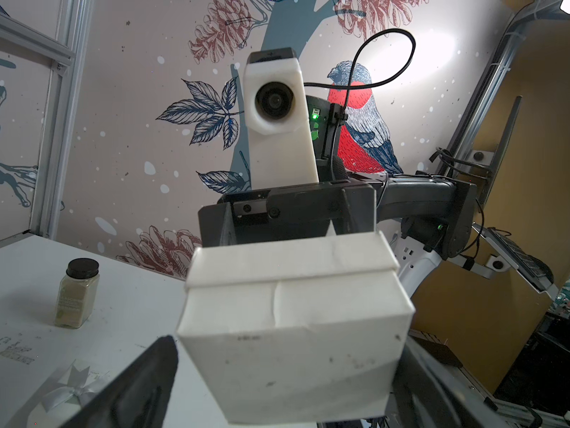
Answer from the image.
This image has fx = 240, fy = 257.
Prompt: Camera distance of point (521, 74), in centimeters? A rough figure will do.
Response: 68 centimeters

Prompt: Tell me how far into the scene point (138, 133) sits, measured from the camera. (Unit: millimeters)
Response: 609 millimeters

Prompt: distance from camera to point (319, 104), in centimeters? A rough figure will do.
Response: 22 centimeters

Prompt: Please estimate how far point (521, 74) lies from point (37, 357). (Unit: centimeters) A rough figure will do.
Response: 123 centimeters

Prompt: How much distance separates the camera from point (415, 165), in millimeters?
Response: 713 millimeters

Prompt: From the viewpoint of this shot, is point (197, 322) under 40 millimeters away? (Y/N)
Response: N

